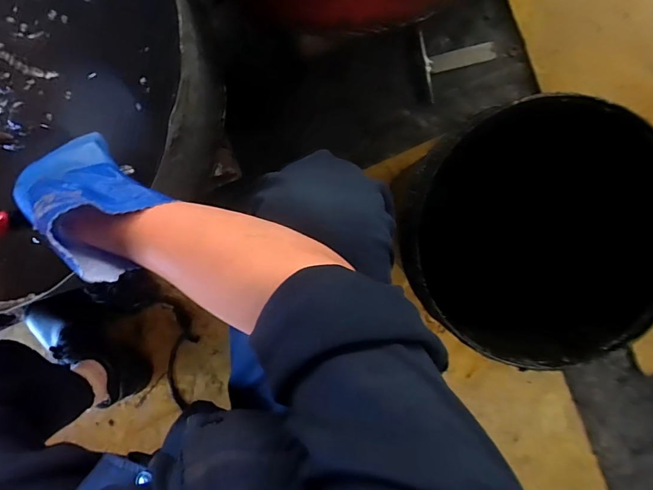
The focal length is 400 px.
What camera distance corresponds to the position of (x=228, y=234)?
27.9 centimetres

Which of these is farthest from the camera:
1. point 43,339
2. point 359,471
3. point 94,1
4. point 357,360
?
point 43,339

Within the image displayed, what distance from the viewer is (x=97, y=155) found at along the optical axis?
0.378 meters

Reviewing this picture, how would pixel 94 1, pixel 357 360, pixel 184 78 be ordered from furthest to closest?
pixel 94 1 > pixel 184 78 > pixel 357 360

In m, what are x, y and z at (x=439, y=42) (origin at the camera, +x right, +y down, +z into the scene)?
(0.217, -0.390, 0.791)

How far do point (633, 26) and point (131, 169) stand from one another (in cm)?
96.6

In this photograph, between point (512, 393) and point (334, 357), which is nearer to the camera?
point (334, 357)

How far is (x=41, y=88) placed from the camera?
1.553 ft

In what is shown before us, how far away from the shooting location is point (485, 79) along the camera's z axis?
79.7 centimetres

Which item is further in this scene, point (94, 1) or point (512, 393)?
point (512, 393)

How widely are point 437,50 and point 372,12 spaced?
0.295 meters

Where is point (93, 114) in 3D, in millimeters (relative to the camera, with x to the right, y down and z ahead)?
(-284, -159, 480)

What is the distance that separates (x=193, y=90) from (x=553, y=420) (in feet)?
2.762

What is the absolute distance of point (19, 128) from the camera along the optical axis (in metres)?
0.475

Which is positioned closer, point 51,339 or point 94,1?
point 94,1

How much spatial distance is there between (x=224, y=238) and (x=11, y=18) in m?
0.444

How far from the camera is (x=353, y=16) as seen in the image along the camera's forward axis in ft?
1.795

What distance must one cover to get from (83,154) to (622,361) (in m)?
0.993

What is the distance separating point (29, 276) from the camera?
0.497 m

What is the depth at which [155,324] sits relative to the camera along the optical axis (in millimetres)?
790

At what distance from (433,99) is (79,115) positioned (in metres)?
0.617

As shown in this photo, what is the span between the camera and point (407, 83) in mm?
792

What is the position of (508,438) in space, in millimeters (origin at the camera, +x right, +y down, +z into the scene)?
(372, 398, 850)
